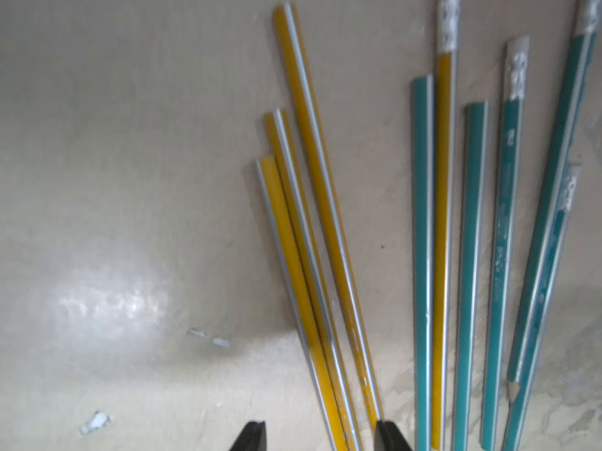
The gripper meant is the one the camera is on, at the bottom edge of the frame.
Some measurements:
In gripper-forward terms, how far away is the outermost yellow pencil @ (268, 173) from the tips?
Still 1.4 in.
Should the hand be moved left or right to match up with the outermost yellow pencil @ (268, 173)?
My answer: left.
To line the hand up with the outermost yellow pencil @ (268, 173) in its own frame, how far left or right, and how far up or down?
Move 0.7 in left and 2.7 in up.
